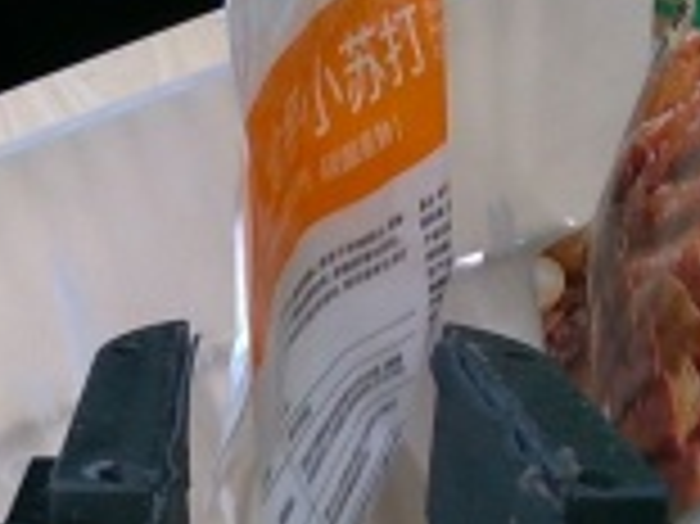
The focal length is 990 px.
Estimate the true distance between the surface at 137,223 and the surface at 88,517. A rough figure will do.
=> About 8 in.
Tell me how far it is between the surface at 675,282 and the surface at 670,106. A rough figure will do.
=> About 2 in.
Tell me how far it is between the surface at 611,128 and the surface at 340,291. A rough figure will do.
=> Approximately 6 in.
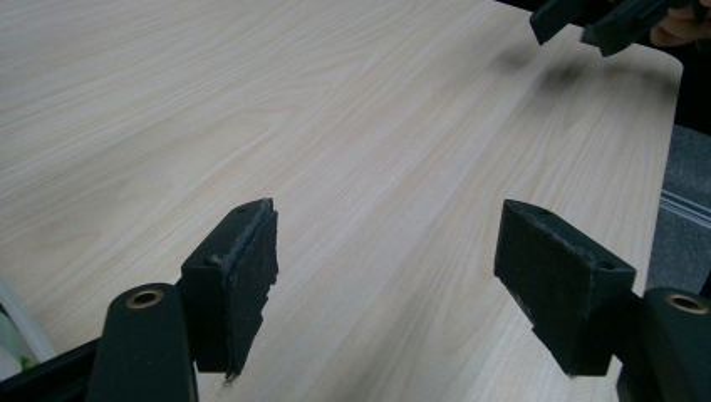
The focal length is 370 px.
Estimate the true distance between the surface at 406,377 and the surface at 376,126. A rough figure will do.
=> About 6 in.
Tell me how far it is between the surface at 560,372 and the surface at 512,283. A rough figure will do.
=> About 3 in.
Tell me how far it is between the surface at 604,344 and the surface at 401,32. A rough figure will do.
=> Approximately 13 in.
